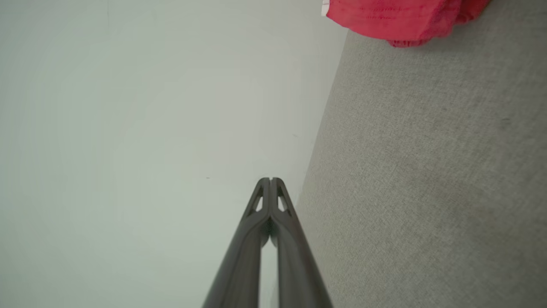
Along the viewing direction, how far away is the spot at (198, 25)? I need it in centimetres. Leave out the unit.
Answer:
45.4
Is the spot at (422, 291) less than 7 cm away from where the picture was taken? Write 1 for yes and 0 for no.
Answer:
0
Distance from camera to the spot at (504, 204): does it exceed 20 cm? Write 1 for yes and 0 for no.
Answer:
0
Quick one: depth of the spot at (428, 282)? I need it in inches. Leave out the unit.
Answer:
5.4
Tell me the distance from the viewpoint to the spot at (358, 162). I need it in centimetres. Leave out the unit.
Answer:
25.7
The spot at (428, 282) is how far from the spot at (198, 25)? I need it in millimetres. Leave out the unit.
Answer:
552
